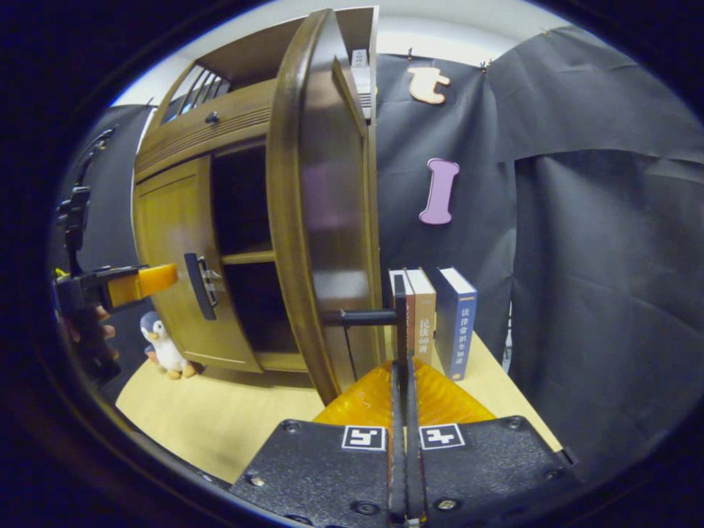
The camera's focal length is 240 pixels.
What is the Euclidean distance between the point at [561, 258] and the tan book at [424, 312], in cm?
44.1
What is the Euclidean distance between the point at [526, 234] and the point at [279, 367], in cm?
87.5
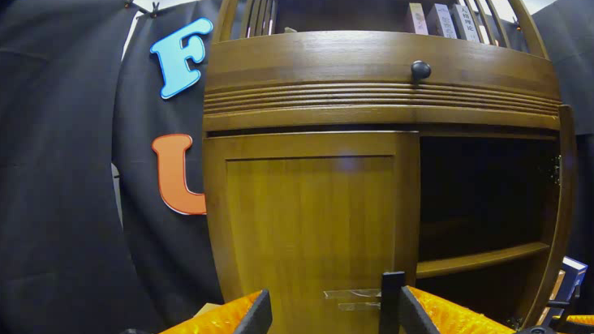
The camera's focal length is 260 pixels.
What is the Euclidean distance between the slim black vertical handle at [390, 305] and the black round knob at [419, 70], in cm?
32.4
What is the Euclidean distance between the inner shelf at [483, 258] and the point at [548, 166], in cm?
20.5
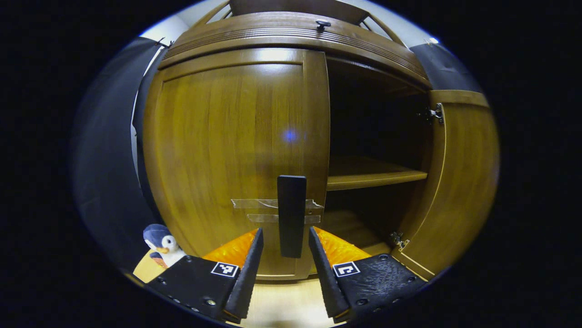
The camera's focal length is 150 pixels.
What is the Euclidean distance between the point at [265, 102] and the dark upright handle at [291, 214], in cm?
14.5
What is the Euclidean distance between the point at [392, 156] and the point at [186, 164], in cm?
45.4
